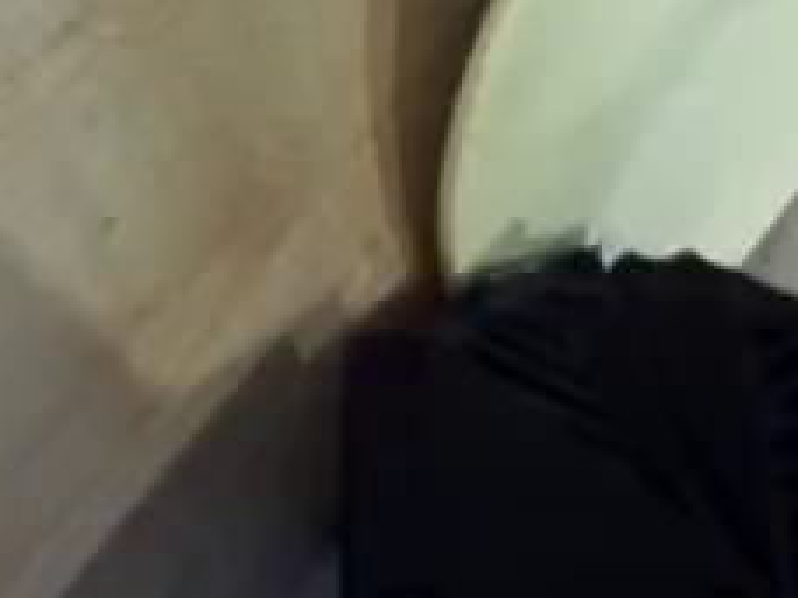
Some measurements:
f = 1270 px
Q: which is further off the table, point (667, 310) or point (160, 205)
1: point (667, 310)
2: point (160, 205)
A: 1
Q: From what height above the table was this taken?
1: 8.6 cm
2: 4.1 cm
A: 1
